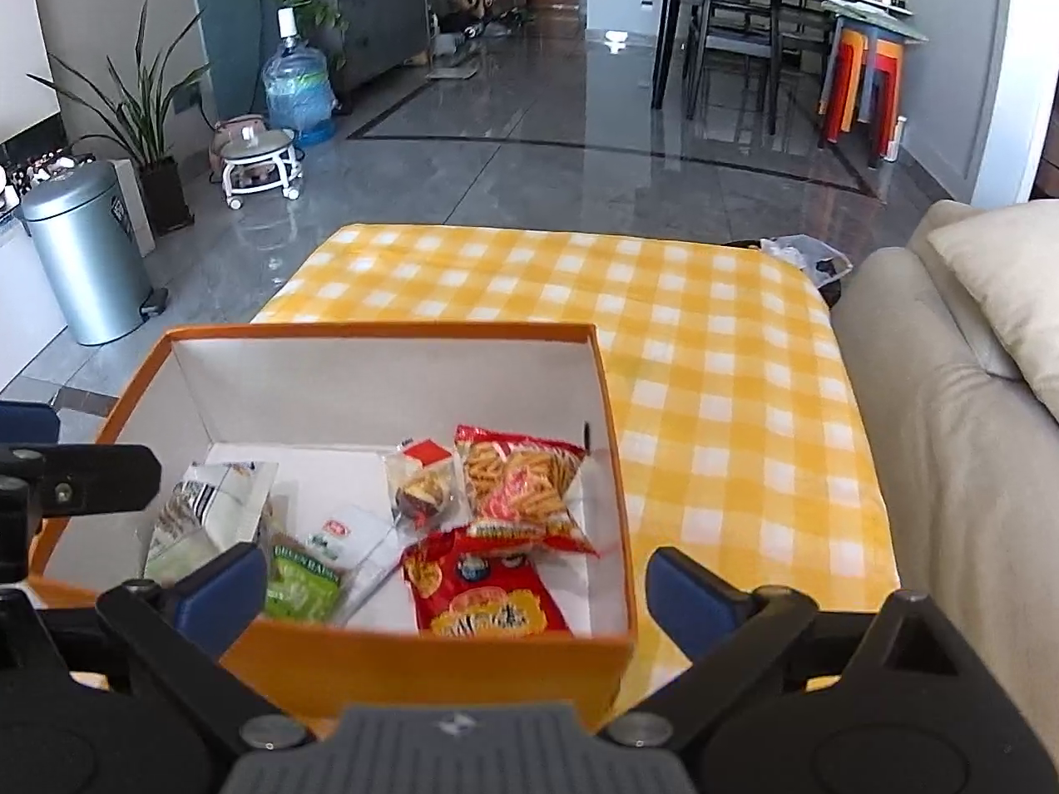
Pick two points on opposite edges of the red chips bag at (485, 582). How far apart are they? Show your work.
Actual span ≈ 7.5 cm
Opposite edges: (409, 585), (541, 580)
Span in pixels = sqrt((541 - 409)^2 + (585 - 580)^2) = 132 px
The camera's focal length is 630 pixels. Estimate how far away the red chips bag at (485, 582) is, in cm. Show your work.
Distance = focal length * actual span / span in pixels = 630 * 7.5 / 132 = 35.8 cm
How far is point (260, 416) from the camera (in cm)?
44.7
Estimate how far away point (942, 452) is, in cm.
49.3
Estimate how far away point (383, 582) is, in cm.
37.4
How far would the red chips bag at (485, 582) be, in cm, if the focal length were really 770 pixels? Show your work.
Distance = focal length * actual span / span in pixels = 770 * 7.5 / 132 = 43.8 cm
